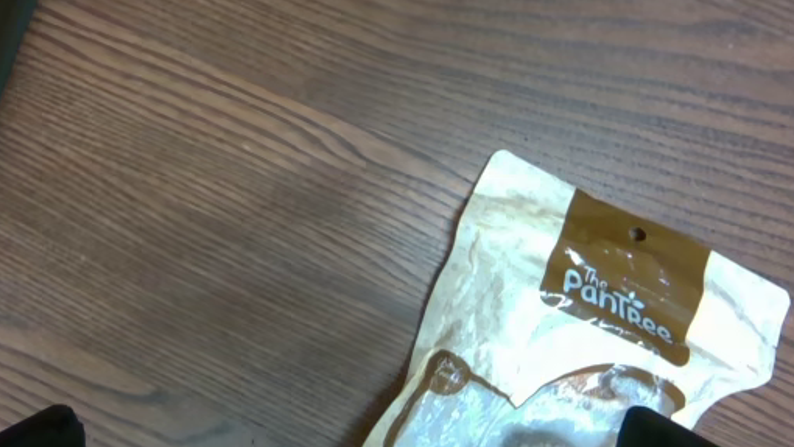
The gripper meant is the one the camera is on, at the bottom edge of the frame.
**Question:** Would a 5.8 inches advance of the TCP along its approach vector fall short of the packet at (x=595, y=318)?
(1) Yes
(2) No
**Answer:** (2) No

**Question:** quick check: the packet at (x=595, y=318) left or right of the tool tip
(1) right
(2) left
**Answer:** (1) right

